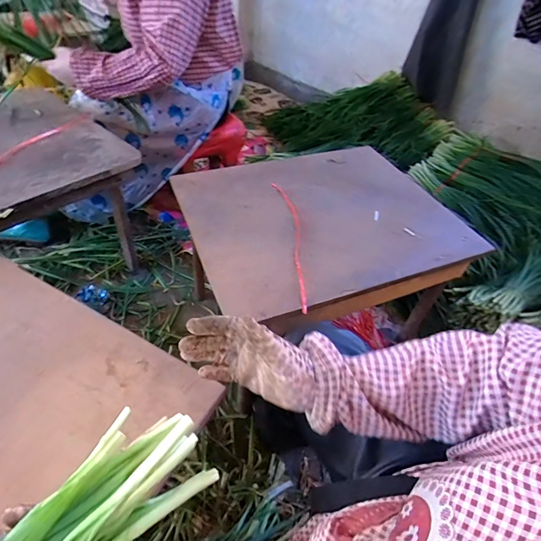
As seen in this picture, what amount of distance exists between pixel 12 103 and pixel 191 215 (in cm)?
68.4

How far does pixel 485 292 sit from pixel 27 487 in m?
1.087

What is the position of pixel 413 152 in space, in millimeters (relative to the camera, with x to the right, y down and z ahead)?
(591, -489, 1440)

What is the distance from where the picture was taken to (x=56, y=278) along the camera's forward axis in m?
1.071

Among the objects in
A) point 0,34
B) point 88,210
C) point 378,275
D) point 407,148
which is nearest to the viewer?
point 378,275

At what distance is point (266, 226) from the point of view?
735 millimetres

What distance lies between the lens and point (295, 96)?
2225 mm

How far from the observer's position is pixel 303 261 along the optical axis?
0.672 meters

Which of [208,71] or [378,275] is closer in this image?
[378,275]

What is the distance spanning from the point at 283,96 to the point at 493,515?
2290 mm

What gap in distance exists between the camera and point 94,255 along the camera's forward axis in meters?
1.144

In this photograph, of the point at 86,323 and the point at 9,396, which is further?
the point at 86,323

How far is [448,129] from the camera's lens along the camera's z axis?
154.3 centimetres

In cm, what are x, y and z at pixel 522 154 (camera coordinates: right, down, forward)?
(108.8, -50.3, 150.3)

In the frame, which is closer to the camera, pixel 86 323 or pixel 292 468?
pixel 86 323

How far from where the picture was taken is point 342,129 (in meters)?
1.501

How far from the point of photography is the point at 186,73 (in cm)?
100.3

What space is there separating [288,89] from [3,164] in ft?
6.076

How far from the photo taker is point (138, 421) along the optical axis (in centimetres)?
49.0

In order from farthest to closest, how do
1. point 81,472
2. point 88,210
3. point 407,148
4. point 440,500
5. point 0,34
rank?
point 407,148 > point 88,210 > point 0,34 > point 440,500 > point 81,472

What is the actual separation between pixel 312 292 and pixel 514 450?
14.83 inches

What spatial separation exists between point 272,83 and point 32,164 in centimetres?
183.3

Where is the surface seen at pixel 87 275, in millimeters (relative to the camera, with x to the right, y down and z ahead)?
(-583, 18, 1109)
